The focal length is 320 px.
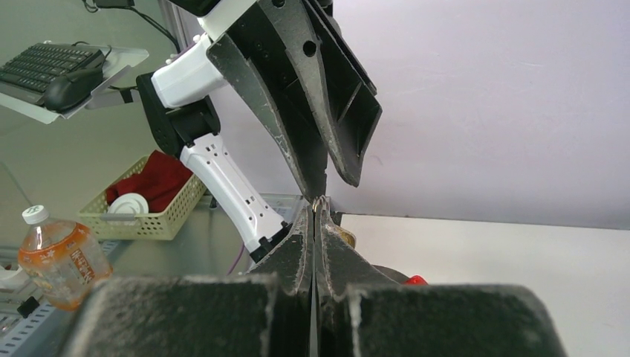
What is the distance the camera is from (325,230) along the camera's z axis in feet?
0.370

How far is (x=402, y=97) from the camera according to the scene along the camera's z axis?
2.212ft

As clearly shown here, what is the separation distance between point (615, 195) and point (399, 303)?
0.938 metres

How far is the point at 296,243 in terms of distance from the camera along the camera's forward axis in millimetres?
99

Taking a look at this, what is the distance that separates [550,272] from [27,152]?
158.8cm

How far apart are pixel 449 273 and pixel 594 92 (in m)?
0.442

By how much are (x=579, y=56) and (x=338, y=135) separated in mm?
647

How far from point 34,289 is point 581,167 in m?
1.146

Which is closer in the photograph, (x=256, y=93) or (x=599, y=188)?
(x=256, y=93)

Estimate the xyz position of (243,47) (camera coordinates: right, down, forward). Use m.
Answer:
(-0.044, -0.077, 0.189)

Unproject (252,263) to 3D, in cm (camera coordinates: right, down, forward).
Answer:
(-13.1, 17.2, 64.9)

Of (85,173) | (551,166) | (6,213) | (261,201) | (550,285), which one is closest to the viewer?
(261,201)

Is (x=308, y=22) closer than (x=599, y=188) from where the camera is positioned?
Yes

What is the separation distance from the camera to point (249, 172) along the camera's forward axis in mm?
855

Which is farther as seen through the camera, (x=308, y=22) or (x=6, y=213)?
(x=6, y=213)

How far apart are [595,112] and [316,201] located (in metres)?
0.727

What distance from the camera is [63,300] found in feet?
1.824

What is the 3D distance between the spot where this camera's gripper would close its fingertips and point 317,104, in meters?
0.062

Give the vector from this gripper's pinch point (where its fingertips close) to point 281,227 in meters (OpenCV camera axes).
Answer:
(-0.056, 0.063, 0.368)

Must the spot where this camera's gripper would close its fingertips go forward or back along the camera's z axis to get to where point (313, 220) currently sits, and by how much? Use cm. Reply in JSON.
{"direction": "back", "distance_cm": 2.6}

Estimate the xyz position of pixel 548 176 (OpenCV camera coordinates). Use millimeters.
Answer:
(516, -4, 709)

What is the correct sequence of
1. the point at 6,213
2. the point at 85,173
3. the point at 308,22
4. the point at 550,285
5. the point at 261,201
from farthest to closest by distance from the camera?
the point at 6,213 > the point at 85,173 > the point at 550,285 > the point at 261,201 > the point at 308,22

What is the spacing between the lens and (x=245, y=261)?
0.664 metres

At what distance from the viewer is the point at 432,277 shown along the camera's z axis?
60.5cm

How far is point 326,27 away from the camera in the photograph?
19.7cm

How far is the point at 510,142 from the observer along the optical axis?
26.91 inches

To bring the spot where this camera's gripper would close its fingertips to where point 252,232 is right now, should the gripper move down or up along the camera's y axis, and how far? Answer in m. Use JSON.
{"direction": "down", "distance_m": 0.066}
